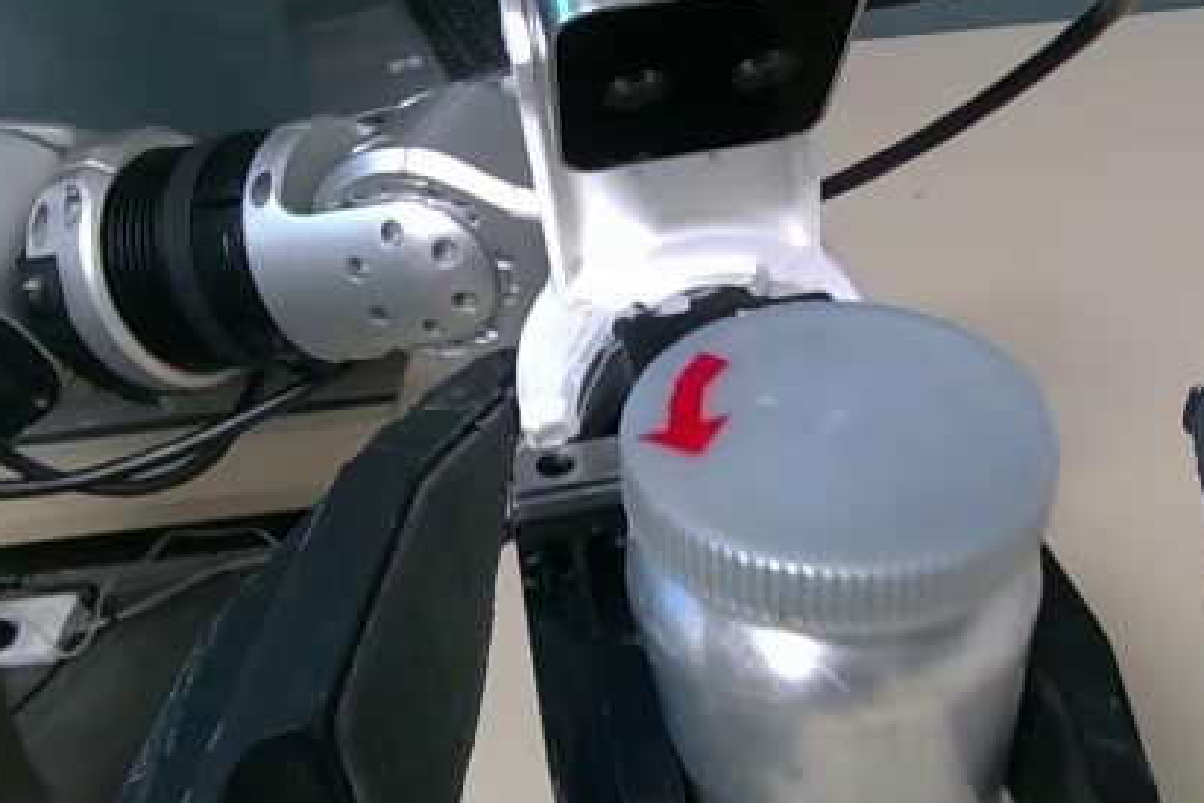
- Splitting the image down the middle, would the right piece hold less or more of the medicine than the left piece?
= more
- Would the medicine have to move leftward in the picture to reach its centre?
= yes
